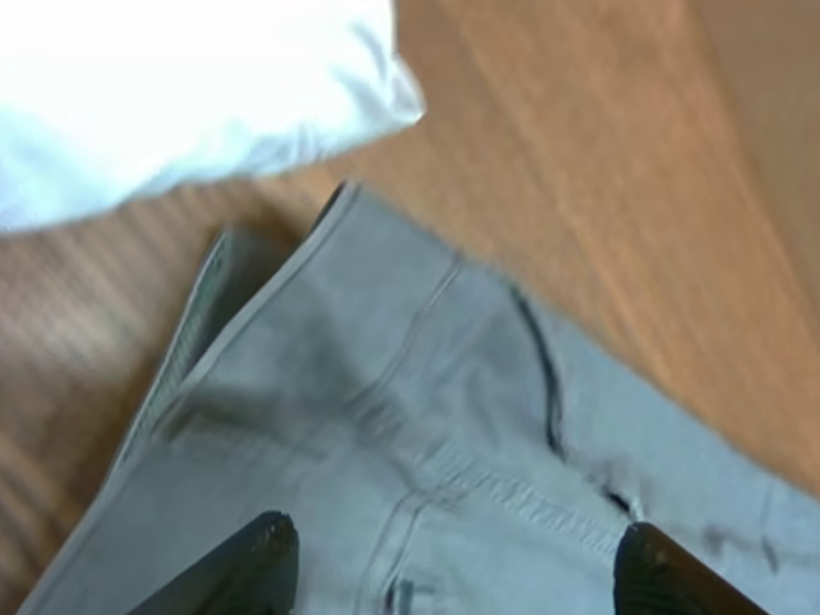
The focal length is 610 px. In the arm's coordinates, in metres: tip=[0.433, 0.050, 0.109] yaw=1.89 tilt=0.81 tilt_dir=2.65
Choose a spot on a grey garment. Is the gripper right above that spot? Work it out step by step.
Grey garment: pixel (398, 407)
Going straight down, the gripper lands at: (233, 460)
Error right in the picture ≈ 0.058 m
Error up in the picture ≈ 0.015 m
Picture right, in the arm's axes = (cos(yaw), sin(yaw)) = (cos(1.89), sin(1.89)) = (-0.314, 0.949)
Picture up, in the arm's axes = (-sin(yaw), cos(yaw)) = (-0.949, -0.314)
Move = error right · picture right + error up · picture up = 0.058 · (-0.314, 0.949) + 0.015 · (-0.949, -0.314) = (-0.032, 0.050) m
Goal = tip + move = (0.433, 0.050) + (-0.032, 0.050) = (0.401, 0.100) m
Length of the move = √((-0.032)² + 0.050²) = 0.059 m
Lined up (within 0.02 m)? 0.059 ≥ 0.02, so no
